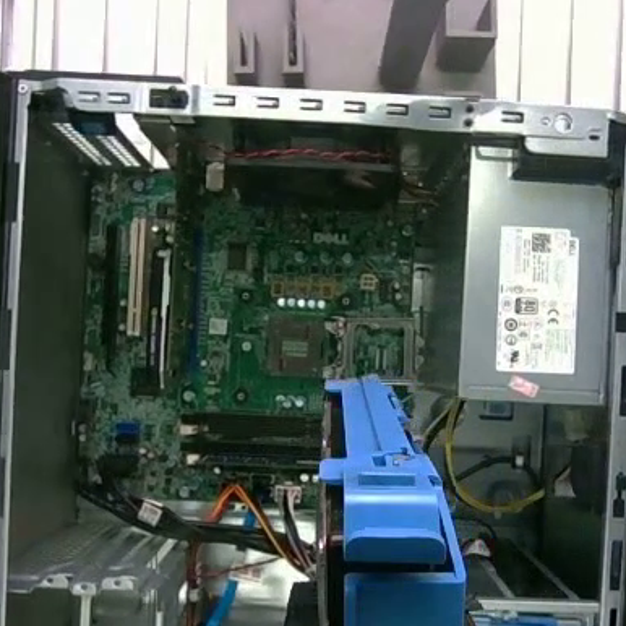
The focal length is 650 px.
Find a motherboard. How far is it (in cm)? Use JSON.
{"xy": [229, 304], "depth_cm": 48.2}
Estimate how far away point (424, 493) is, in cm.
11.6
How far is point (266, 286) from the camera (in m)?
0.482
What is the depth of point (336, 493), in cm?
12.8
